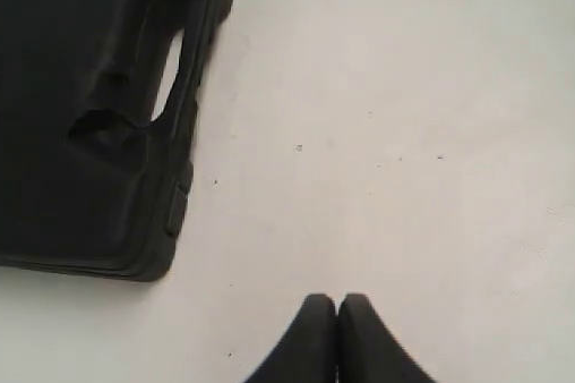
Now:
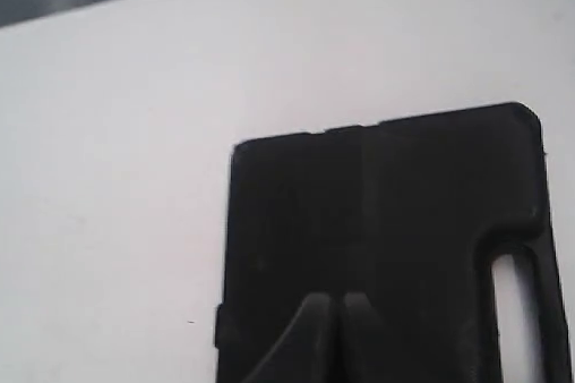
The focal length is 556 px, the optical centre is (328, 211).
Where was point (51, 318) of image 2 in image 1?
out of view
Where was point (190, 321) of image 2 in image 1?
hidden
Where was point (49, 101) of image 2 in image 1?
out of view
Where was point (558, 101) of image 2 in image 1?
out of view
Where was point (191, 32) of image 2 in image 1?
out of view
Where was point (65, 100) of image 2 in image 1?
out of view
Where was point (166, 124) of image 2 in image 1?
out of view
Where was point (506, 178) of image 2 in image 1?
out of view
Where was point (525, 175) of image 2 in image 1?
out of view
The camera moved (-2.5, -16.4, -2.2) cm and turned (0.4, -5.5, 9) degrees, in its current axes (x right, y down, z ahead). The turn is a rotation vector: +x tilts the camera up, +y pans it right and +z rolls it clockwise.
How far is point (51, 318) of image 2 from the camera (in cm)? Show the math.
In image 1: out of view, so can't triangulate
Depth by eye ≈ 47.2 cm
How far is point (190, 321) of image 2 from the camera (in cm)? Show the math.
In image 1: hidden, so can't triangulate
Depth by eye ≈ 43.6 cm
